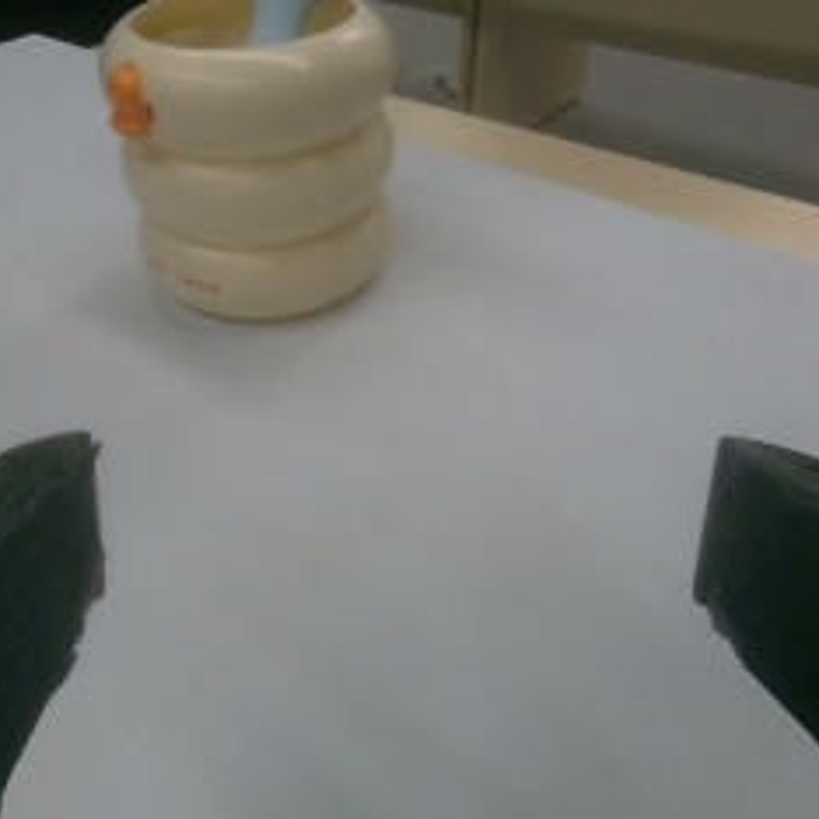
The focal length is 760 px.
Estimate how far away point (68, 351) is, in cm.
29.1
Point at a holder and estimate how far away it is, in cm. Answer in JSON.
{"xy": [257, 159], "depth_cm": 25.3}
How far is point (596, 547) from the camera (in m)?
0.214
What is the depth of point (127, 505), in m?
0.233
